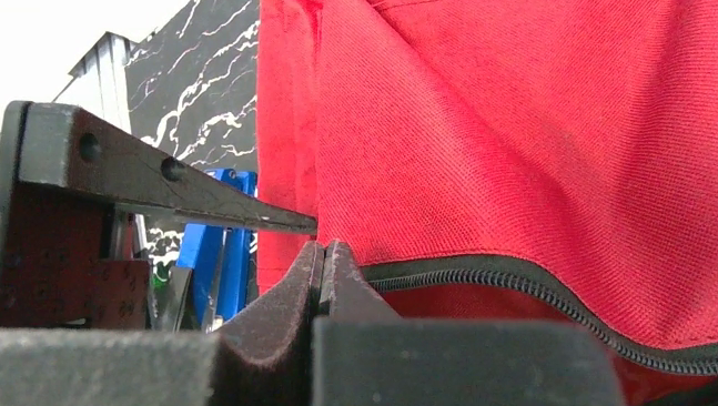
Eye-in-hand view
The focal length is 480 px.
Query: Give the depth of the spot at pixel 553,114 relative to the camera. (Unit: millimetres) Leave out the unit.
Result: 198
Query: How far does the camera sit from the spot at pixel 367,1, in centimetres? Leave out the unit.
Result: 23.9
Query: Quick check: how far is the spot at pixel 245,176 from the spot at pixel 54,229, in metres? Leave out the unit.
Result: 0.255
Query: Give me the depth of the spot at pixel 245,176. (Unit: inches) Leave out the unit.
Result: 15.5
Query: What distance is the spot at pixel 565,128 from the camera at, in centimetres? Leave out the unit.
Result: 19.5
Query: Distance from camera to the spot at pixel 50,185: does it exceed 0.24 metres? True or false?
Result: false
